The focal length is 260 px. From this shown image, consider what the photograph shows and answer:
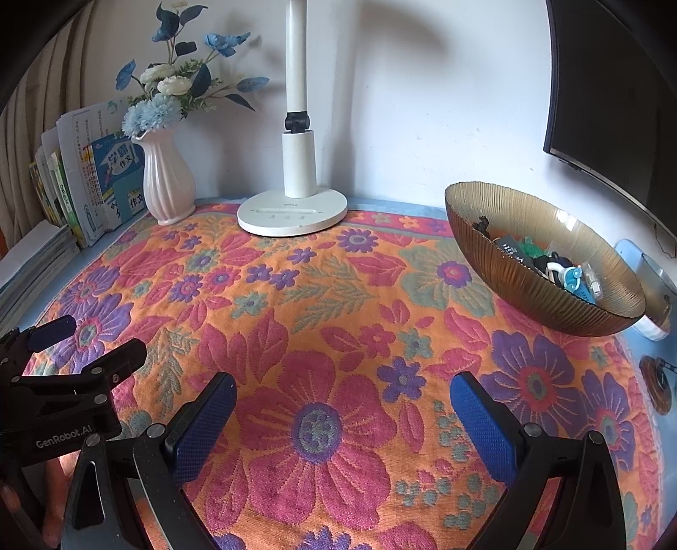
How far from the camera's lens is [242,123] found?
36.8 centimetres

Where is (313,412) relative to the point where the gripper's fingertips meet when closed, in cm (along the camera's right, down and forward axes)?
(-1.8, 3.1, 1.6)

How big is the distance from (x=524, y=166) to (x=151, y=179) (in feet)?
2.051

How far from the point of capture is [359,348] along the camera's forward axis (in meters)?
0.184

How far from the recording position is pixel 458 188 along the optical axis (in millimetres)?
272

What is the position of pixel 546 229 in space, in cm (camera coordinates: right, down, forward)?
(29.7, -10.1, 28.1)

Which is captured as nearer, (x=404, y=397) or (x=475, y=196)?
(x=404, y=397)

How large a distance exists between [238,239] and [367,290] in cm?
18.1

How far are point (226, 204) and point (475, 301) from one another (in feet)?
1.315

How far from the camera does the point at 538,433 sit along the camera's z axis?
5.4 cm

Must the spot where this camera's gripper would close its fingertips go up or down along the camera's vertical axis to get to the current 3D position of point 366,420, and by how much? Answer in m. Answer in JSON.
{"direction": "down", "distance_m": 0.035}

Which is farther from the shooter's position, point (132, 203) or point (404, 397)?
point (132, 203)

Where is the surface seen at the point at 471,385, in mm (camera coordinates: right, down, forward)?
(49, 33, 86)

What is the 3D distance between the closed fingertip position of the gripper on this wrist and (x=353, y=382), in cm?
3.8

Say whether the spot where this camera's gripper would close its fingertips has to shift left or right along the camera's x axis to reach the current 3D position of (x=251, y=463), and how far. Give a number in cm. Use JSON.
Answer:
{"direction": "left", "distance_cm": 5.1}

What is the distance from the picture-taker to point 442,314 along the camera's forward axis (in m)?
0.210

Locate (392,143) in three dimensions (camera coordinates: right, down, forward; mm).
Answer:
(83, -256, 368)

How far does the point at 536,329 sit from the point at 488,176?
306mm

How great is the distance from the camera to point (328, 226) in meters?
0.317

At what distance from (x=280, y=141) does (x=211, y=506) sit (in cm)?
48.9

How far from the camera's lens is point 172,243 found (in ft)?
0.972

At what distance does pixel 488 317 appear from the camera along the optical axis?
0.205 metres

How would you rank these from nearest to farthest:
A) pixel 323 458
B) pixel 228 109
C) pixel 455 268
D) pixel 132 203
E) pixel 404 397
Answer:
pixel 323 458
pixel 404 397
pixel 455 268
pixel 228 109
pixel 132 203

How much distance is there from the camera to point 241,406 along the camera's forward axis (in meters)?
0.145

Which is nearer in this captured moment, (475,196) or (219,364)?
(219,364)

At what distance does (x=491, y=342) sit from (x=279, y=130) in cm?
44.3

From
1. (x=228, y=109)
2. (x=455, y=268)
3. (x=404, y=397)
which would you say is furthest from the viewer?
(x=228, y=109)
